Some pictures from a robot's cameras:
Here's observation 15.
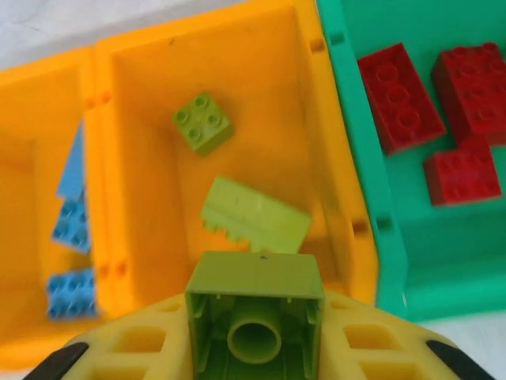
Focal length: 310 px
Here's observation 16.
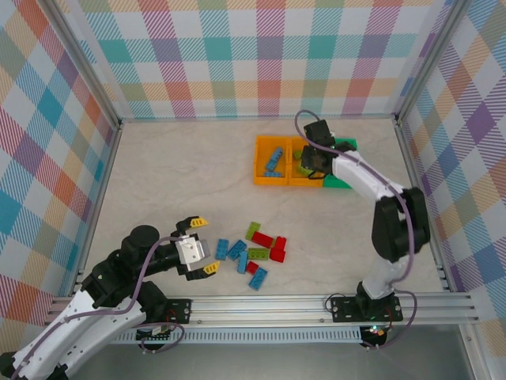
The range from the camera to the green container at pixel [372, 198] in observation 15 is 13.3 centimeters.
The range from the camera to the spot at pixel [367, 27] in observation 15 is 19.9 centimeters.
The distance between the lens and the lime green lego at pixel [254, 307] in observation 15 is 7.9 centimeters.
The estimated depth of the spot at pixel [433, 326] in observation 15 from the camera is 19.4 centimeters.
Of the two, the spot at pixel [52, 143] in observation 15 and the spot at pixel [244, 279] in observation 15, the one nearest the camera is the spot at pixel [244, 279] in observation 15.
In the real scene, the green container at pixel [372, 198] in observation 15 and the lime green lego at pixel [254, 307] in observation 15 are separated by 8.0 centimeters, point to point.
